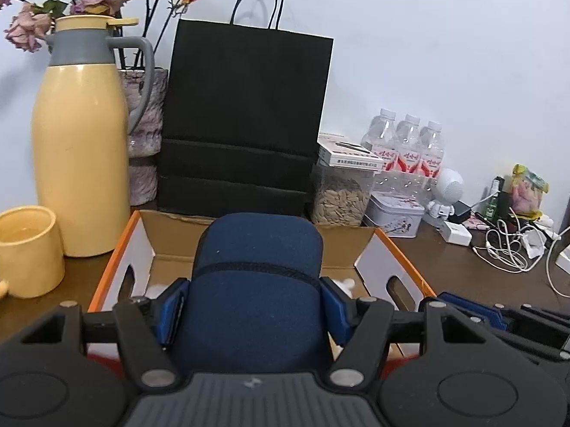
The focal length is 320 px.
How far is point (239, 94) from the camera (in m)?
0.49
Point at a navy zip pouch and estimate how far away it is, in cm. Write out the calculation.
Location: (258, 285)
Opposite edges: (188, 293), (320, 293)
Apparent span = 320 - 188 = 132 px
Physical span ≈ 5.5 cm
Distance = focal length × physical span / apparent span = 320 × 5.5 / 132 = 13.3 cm
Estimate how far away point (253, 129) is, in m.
0.51
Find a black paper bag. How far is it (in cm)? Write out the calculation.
Location: (245, 121)
Opposite edges: (163, 113), (317, 133)
Apparent span = √((317 - 163)² + (133 - 113)²) = 155 px
Physical span ≈ 25.4 cm
Distance = focal length × physical span / apparent span = 320 × 25.4 / 155 = 52.4 cm
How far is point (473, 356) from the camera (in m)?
0.06
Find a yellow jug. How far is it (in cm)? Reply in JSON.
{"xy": [80, 157], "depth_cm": 34.4}
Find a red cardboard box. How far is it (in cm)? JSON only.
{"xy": [123, 263], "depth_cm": 30.4}
